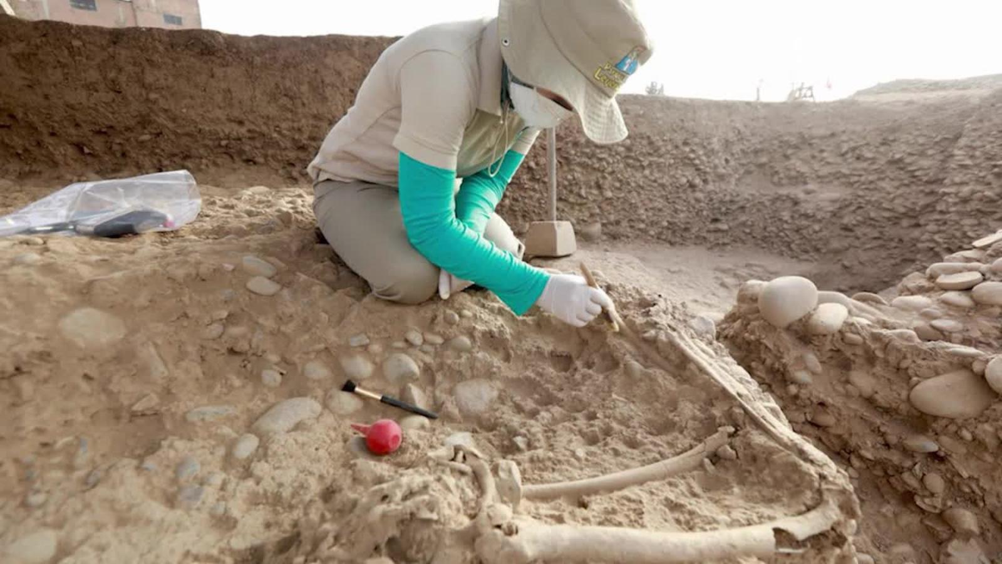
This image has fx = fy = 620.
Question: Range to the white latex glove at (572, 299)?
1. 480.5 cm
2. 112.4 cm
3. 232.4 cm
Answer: 2. 112.4 cm

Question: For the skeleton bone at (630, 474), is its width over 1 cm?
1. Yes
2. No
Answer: 1. Yes

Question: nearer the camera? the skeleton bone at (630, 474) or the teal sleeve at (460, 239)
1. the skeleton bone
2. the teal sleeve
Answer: 1. the skeleton bone

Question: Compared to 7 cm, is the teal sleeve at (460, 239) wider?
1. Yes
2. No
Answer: 1. Yes

